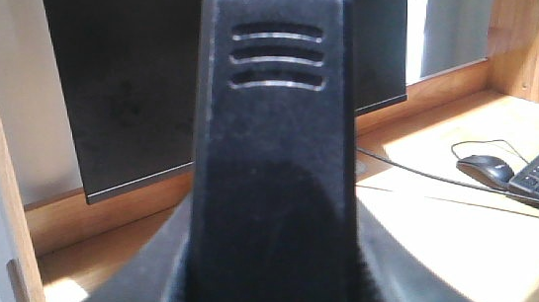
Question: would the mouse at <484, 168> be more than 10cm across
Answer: no

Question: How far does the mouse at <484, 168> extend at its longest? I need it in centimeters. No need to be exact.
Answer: Around 8cm long.

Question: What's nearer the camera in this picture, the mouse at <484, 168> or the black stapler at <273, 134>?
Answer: Should be the black stapler.

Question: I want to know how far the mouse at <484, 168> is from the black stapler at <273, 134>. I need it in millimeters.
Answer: The distance is about 858mm.

